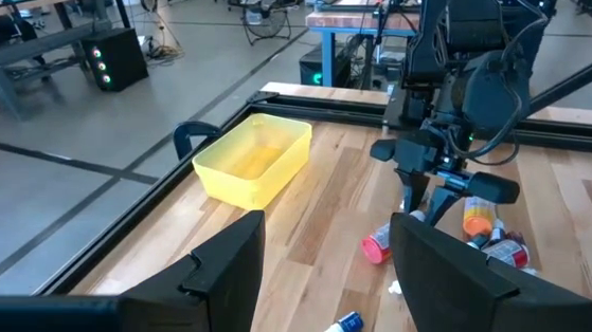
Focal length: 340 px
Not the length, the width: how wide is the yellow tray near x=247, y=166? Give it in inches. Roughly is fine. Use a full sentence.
The physical width of the yellow tray near x=247, y=166 comes out to 8 inches.
